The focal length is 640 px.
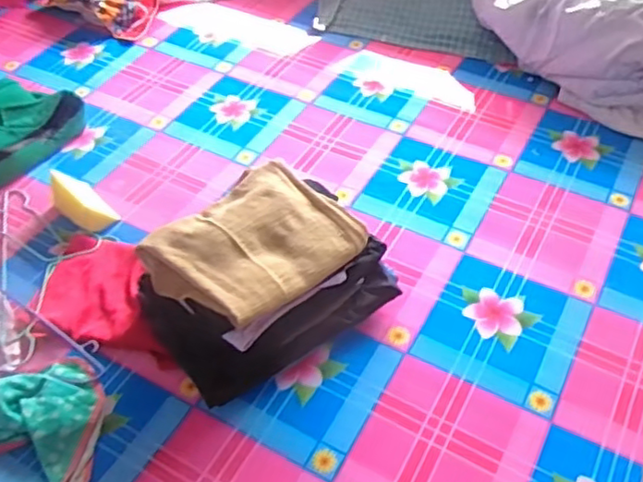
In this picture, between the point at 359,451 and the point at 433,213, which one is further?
the point at 433,213

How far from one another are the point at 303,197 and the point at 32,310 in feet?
1.663

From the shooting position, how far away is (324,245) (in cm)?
95.1

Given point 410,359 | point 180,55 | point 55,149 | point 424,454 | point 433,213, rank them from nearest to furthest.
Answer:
point 424,454, point 410,359, point 433,213, point 55,149, point 180,55

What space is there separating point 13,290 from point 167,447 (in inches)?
16.54

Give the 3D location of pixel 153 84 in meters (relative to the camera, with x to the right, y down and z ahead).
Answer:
(-0.396, -0.370, 1.515)

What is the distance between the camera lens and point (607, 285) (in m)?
1.118

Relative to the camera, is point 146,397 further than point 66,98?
No

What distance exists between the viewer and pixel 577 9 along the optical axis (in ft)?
4.494

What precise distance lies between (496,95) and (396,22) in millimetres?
357

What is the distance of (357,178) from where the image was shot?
1.305 m

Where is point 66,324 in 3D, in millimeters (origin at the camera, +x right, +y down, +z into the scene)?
(-430, 141, 1069)

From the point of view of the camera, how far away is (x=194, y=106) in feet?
4.707

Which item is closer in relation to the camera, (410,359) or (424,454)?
(424,454)

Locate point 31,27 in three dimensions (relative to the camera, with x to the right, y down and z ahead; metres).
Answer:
(-0.785, -0.579, 1.732)

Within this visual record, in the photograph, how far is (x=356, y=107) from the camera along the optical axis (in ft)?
4.695

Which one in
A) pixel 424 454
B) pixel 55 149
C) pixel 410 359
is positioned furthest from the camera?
pixel 55 149

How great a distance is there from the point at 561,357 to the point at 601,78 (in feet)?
2.159

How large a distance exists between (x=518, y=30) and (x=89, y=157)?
100.1cm

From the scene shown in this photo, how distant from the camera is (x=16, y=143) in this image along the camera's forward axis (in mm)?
1343

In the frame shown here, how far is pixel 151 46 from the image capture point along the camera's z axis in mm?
1596

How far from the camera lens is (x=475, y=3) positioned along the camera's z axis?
62.80 inches

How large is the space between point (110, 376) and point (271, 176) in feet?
1.330
